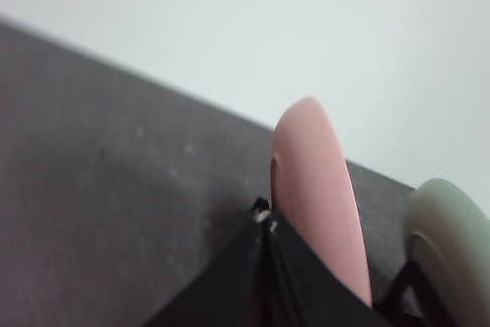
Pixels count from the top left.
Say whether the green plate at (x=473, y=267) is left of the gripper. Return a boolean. false
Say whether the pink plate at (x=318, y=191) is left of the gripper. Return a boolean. false
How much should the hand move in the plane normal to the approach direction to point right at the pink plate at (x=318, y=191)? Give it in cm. 2.8 centimetres right, then 5.5 centimetres down
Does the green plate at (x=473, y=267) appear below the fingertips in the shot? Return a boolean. true
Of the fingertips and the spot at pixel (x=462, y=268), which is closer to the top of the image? the fingertips
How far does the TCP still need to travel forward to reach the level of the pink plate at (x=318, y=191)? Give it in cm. approx. 11.4 centimetres
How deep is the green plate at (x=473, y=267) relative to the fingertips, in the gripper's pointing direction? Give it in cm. approx. 14.3 centimetres
